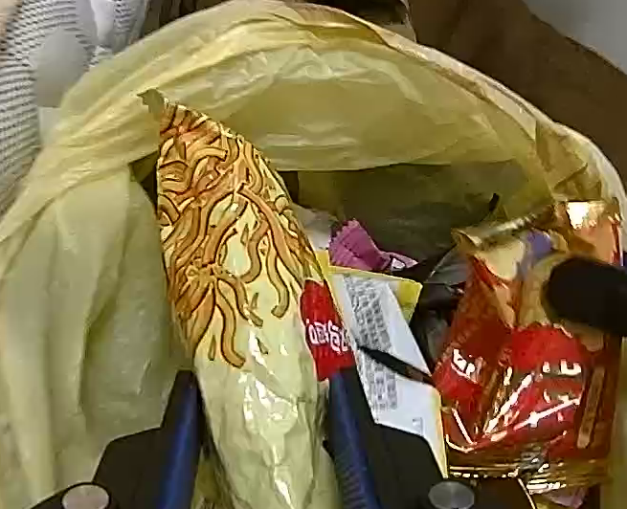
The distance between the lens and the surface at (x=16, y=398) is 106 millimetres.
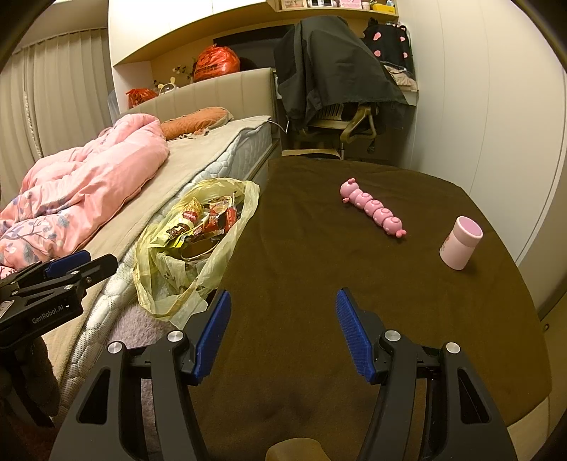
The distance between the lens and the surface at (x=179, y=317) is 249 millimetres.
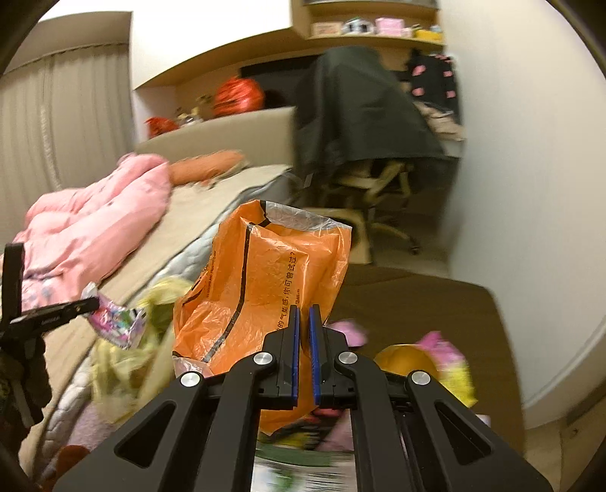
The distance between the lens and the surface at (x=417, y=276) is 435 millimetres.
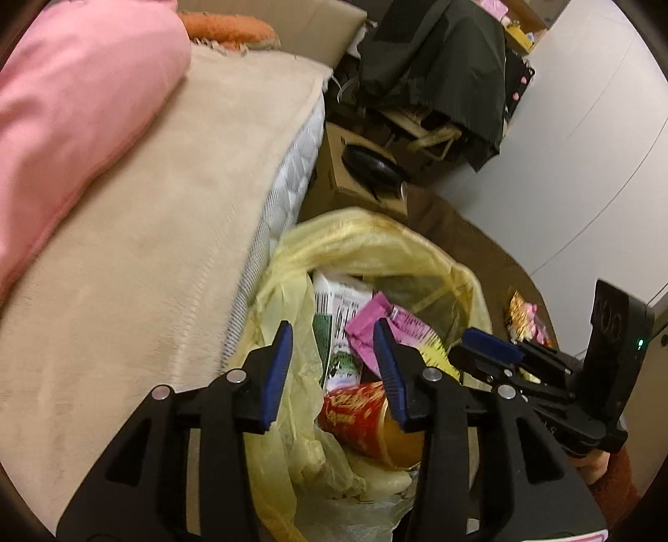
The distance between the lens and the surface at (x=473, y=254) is 349 millimetres.
